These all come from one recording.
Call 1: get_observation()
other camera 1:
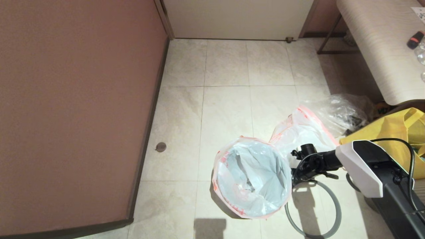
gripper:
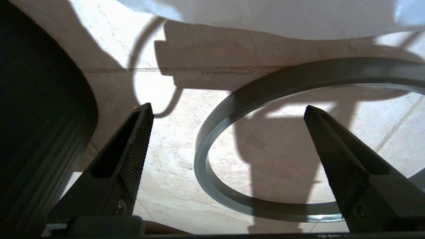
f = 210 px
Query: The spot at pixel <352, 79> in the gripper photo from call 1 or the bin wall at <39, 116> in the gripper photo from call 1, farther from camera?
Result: The bin wall at <39, 116> in the gripper photo from call 1
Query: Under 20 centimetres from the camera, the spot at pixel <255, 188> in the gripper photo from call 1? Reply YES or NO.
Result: NO
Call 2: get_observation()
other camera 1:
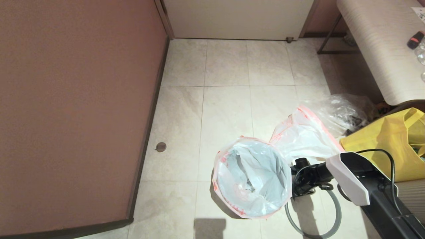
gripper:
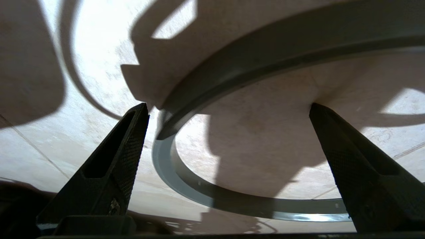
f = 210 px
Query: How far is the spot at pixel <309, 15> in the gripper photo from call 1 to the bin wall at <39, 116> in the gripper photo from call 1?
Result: 18.7 centimetres
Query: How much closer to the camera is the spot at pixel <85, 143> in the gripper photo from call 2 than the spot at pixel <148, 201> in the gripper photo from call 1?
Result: 17.7 centimetres
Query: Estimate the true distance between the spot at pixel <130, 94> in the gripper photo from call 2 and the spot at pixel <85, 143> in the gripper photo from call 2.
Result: 8.8 centimetres
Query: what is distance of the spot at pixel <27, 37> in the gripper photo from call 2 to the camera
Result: 9.9 centimetres
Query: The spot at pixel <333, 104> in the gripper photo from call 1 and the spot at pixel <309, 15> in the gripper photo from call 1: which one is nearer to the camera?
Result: The spot at pixel <309, 15> in the gripper photo from call 1
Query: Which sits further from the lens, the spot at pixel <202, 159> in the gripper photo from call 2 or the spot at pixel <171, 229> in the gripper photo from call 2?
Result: The spot at pixel <171, 229> in the gripper photo from call 2
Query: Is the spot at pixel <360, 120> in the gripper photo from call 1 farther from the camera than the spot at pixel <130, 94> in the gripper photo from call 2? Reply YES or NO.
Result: YES
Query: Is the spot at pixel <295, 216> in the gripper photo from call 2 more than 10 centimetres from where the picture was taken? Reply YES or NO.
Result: YES
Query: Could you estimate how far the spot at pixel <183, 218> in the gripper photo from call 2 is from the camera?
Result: 40.2 centimetres
